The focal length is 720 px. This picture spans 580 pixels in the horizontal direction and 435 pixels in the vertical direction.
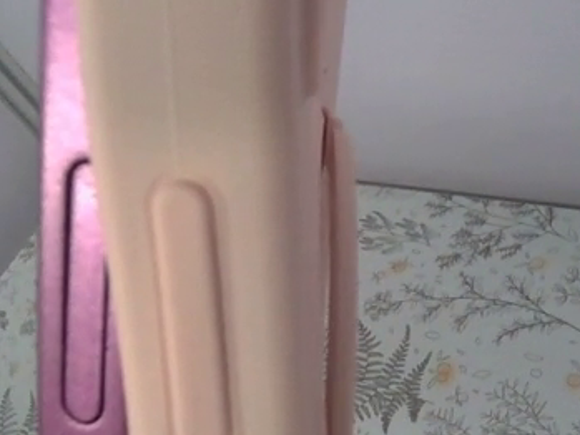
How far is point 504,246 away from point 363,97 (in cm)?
14.3

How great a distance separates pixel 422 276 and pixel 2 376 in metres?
0.378

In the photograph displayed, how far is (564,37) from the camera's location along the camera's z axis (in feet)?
1.275

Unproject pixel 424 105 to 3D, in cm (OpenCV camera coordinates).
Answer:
(9.0, -7.4, 48.6)

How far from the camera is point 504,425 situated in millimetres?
399

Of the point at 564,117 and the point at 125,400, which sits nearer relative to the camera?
the point at 125,400

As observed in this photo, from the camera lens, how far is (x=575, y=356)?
408 millimetres

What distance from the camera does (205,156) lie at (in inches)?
1.55

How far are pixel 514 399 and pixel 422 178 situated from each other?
200 mm

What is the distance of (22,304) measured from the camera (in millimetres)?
673

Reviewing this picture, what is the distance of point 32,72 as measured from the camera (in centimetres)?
74.6

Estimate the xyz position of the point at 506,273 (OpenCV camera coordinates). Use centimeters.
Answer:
(14.2, 3.7, 46.7)

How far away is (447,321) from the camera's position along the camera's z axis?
462 millimetres

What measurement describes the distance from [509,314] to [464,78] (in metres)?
0.150

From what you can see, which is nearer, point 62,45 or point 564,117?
point 62,45

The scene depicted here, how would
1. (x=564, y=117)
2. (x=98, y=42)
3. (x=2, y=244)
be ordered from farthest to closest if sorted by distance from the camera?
(x=2, y=244) → (x=564, y=117) → (x=98, y=42)

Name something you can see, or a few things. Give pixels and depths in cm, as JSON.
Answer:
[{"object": "peach-pink case", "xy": [228, 377], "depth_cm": 4.2}]

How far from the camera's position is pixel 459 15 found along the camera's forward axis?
16.26 inches
